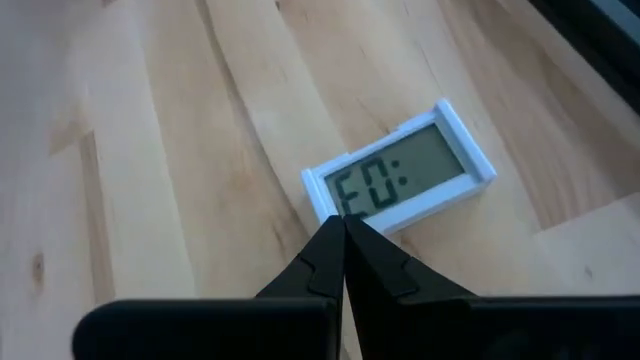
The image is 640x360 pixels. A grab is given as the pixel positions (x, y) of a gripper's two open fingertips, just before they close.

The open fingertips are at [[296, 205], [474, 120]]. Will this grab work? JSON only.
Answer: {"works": true}

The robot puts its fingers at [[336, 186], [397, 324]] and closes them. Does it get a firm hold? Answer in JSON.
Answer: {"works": false, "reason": "finger_hits_object"}

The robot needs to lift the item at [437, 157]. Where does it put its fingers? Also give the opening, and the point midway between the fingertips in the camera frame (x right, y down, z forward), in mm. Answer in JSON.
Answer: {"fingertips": [[364, 127], [426, 253]], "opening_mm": 56, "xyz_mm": [29, 3, 127]}

